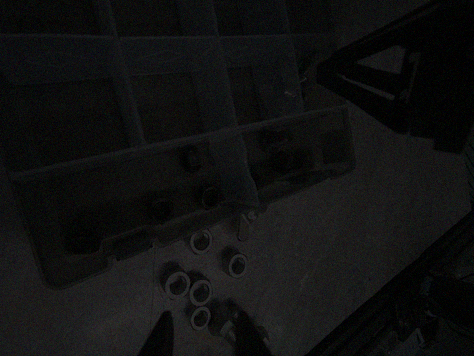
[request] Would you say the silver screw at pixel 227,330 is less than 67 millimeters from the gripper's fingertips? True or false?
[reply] False.
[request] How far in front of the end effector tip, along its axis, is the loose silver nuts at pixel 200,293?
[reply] Measured along the approach axis, the fingertips are short of the loose silver nuts at pixel 200,293 by 97 millimeters.
